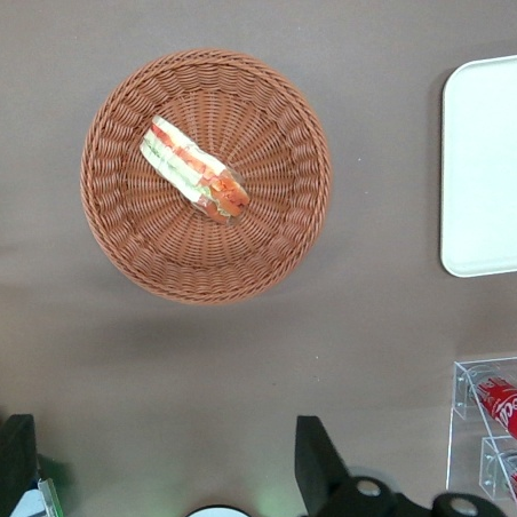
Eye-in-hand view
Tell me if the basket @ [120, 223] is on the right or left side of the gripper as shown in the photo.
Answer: left
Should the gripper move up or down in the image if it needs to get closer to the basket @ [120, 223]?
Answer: up
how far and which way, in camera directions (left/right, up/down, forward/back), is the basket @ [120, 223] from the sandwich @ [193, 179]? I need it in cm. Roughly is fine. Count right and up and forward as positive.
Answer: [-10, -3, 12]
